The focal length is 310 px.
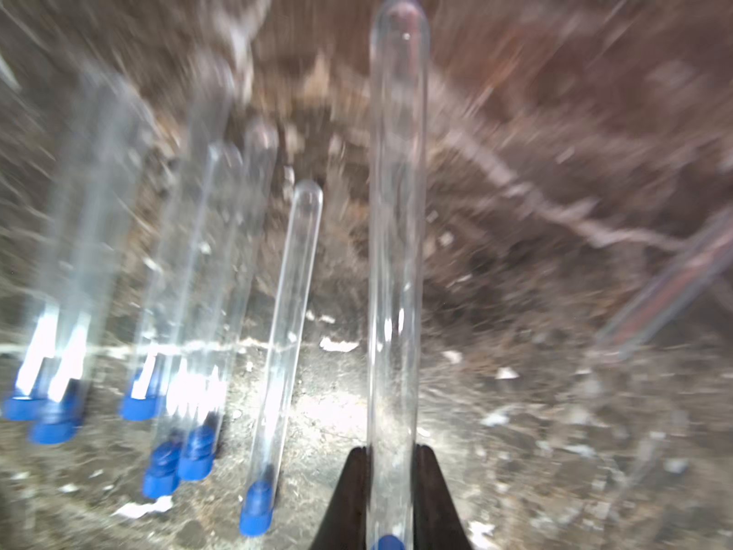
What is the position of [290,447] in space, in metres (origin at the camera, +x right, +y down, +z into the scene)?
(-0.039, 0.085, 0.163)

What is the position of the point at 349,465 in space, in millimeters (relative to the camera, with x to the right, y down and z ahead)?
(-4, 46, 79)

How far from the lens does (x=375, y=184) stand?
0.497ft

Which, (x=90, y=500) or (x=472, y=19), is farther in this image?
(x=90, y=500)

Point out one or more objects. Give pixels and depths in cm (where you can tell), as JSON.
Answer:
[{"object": "stray tube", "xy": [713, 257], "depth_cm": 13.8}, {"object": "end tube", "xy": [397, 239]}]

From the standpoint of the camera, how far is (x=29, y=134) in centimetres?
16.6

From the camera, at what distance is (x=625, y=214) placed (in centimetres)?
14.1

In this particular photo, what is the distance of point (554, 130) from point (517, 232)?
4.8 centimetres

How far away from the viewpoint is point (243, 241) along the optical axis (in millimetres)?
159

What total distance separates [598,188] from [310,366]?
0.539 ft

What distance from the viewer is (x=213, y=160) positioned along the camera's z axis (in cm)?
15.8

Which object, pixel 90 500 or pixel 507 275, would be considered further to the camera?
pixel 90 500

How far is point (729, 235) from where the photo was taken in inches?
5.40

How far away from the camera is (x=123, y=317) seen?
0.167 meters

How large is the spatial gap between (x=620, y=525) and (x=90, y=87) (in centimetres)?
33.9

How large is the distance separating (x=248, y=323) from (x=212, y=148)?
0.270 feet

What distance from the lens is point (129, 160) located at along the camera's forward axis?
0.162m
